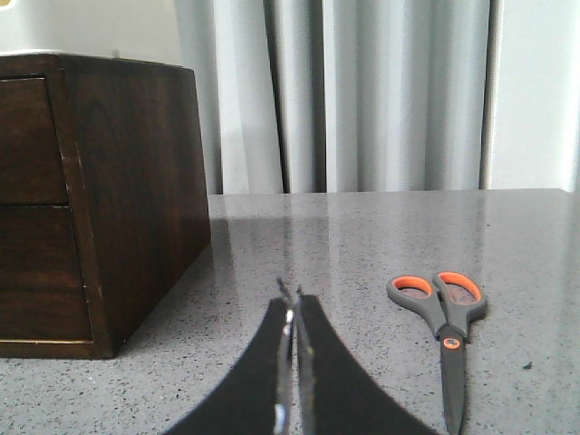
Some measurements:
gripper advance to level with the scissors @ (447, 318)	19 cm
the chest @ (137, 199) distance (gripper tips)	27 cm
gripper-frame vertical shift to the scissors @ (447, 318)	Down: 13 cm
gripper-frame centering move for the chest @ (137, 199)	Left: 12 cm / down: 5 cm
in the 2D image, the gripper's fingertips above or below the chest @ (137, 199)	Below
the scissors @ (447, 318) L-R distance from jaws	Right: 12 cm
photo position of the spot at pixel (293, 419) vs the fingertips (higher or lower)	Lower
